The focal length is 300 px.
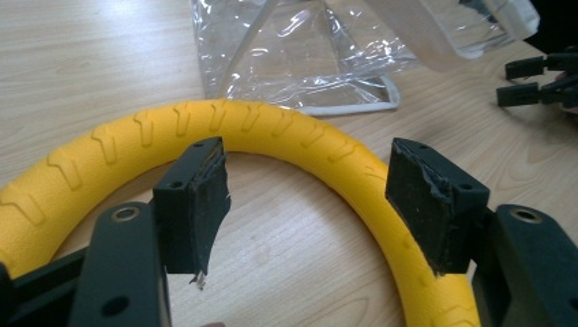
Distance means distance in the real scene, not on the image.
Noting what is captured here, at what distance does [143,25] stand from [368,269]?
0.335m

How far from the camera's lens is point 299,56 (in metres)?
0.348

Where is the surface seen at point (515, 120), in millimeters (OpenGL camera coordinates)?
(279, 53, -361)

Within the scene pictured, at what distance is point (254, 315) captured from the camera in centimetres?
17.8

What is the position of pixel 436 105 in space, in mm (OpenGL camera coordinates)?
(172, 68, -344)

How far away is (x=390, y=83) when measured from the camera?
35.0cm

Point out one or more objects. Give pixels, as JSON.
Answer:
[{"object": "ring", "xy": [273, 132]}]

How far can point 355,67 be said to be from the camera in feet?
1.172

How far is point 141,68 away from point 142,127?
10.3 cm

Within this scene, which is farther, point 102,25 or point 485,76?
point 485,76

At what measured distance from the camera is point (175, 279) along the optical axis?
181mm

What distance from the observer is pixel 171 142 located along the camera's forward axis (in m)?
0.219

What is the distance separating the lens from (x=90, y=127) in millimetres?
234

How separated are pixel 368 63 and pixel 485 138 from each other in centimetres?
15.9

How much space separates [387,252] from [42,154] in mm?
256

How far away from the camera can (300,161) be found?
0.794ft

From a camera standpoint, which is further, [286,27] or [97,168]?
[286,27]

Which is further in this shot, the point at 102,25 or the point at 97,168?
the point at 102,25
